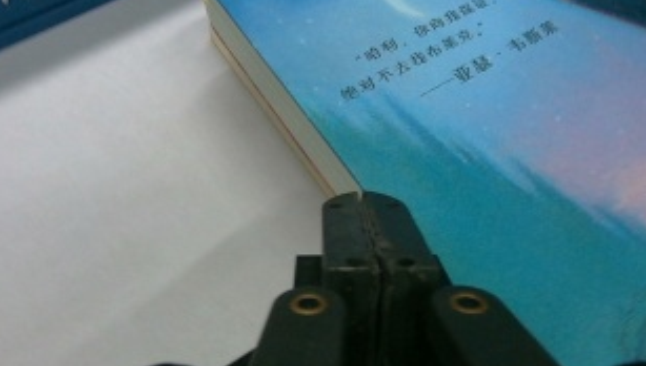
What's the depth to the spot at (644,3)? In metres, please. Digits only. 0.134
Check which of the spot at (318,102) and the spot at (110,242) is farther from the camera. spot at (110,242)
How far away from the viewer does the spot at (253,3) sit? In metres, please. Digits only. 0.123
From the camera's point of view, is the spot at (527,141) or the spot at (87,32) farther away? spot at (87,32)
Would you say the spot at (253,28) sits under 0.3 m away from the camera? Yes.
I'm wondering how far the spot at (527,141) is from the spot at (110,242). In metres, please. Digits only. 0.114
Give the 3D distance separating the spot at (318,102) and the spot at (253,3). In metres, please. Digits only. 0.039
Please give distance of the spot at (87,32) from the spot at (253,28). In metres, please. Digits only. 0.085
